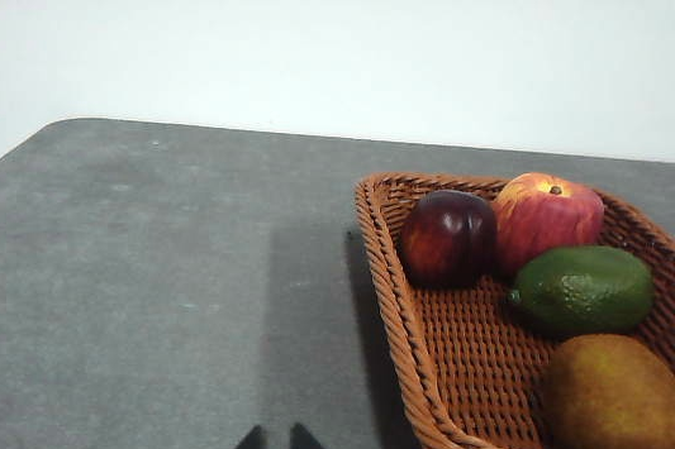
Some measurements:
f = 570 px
The correct sideways move for the gripper to line up with the green fruit at 571,290 is to the right.
To reach the wicker basket at 467,363, the green fruit at 571,290 would have to move horizontally in the image, toward the left.
With the camera unmoved, the horizontal direction the red apple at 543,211 must move in to be centred is left.
Toward the green fruit at 571,290, the red apple must move in the image in this vertical direction: down.
